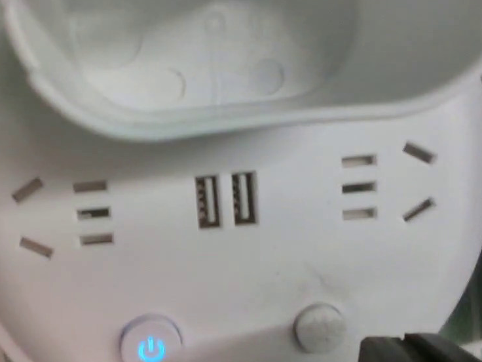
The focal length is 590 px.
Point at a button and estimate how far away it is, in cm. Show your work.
Position in the image: (151, 340)
Endpoints: (121, 351), (179, 332)
Span in pixels = √((179 − 121)² + (351 − 332)²) = 61 px
Actual span ≈ 1.5 cm
Depth = focal length × actual span / span in pixels = 590 × 1.5 / 61 = 14.5 cm
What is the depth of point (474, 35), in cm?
8.9
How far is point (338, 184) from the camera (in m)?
0.14
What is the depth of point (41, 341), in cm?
14.7
